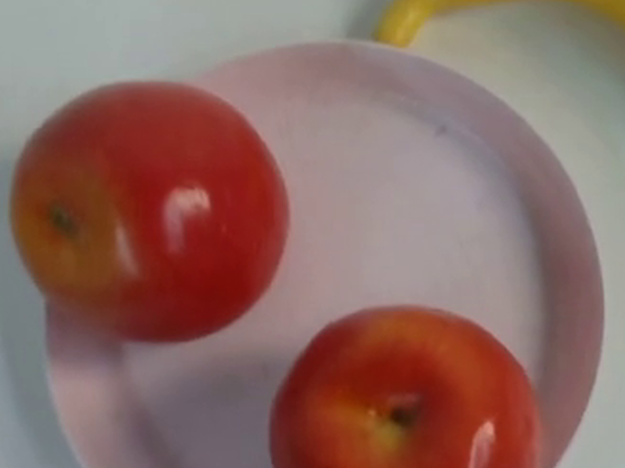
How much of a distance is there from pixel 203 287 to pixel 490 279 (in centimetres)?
10.8

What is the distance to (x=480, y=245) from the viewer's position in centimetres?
39.7

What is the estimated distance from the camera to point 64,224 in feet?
1.104

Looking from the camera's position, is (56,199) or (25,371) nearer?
(56,199)

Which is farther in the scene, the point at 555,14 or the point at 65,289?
the point at 555,14

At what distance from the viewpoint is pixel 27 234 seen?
34.5cm

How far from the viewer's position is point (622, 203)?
402 millimetres

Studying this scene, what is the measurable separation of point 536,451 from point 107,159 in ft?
0.487

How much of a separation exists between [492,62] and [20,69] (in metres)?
0.170

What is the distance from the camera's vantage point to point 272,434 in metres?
0.333

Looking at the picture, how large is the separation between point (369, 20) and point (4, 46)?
13.2 cm

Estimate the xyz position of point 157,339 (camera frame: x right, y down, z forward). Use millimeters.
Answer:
(-46, 31, 349)

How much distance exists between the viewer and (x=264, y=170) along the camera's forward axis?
357 millimetres

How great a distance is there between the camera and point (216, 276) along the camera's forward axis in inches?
13.30

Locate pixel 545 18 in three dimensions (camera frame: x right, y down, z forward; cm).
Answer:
(8.4, -7.8, 42.2)

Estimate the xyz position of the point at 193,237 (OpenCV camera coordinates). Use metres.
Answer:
(-0.033, 0.001, 0.331)

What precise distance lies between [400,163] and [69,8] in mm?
135

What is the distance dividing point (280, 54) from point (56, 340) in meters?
0.123

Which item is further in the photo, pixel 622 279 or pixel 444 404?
pixel 622 279

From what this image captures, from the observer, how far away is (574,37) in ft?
1.371

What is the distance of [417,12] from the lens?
1.350 feet
